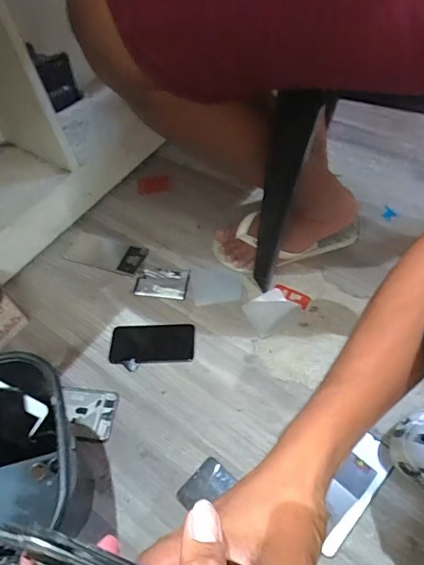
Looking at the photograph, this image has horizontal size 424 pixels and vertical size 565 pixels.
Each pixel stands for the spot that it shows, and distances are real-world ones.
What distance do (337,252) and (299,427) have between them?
20.00 inches

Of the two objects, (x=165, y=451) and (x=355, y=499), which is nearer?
(x=355, y=499)

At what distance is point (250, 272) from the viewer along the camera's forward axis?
76.1 centimetres

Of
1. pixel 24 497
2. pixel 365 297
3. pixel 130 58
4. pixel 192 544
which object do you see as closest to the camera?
pixel 192 544

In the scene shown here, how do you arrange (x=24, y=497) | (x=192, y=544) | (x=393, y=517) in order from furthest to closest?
1. (x=393, y=517)
2. (x=24, y=497)
3. (x=192, y=544)

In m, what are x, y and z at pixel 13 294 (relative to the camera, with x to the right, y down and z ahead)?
(-0.368, 0.023, 0.784)

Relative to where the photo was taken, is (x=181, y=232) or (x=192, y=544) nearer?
(x=192, y=544)

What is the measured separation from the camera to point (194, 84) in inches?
17.40

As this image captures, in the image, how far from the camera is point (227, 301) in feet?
2.39

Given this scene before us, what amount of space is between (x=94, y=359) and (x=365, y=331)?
1.573 feet

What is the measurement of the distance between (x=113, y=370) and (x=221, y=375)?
0.17 meters

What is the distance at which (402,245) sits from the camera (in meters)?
0.76

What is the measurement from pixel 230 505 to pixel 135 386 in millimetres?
401

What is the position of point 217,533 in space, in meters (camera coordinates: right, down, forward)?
(0.003, 0.132, 0.222)

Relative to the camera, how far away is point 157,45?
1.291 feet

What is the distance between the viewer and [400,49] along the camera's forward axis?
300 millimetres

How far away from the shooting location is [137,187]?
3.139 feet

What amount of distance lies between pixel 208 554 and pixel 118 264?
645 mm

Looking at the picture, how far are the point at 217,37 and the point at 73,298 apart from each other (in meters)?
0.54

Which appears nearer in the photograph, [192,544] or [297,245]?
[192,544]

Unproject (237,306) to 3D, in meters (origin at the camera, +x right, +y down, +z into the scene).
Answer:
(0.043, 0.041, 0.719)

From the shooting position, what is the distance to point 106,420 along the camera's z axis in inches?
24.82

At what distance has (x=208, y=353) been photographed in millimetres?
682
